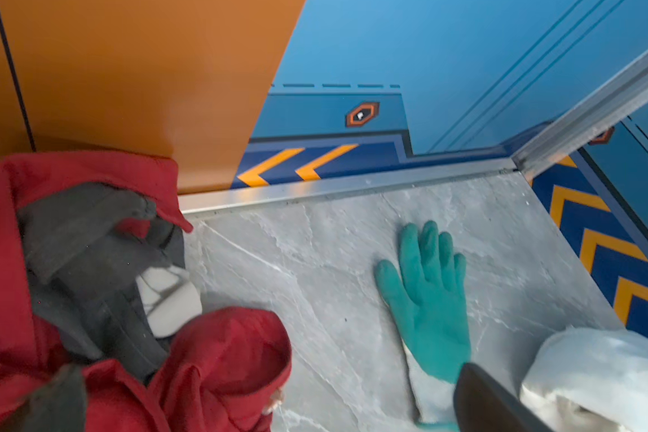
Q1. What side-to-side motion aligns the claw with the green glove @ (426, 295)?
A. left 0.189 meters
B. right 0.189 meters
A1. B

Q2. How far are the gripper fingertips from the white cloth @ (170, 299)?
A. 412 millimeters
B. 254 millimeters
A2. B

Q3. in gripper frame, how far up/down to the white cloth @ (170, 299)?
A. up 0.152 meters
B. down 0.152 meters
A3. B

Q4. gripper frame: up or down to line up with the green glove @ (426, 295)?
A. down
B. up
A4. A

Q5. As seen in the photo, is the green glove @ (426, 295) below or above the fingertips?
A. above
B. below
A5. A

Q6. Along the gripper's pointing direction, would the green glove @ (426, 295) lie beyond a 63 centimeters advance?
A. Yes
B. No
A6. B

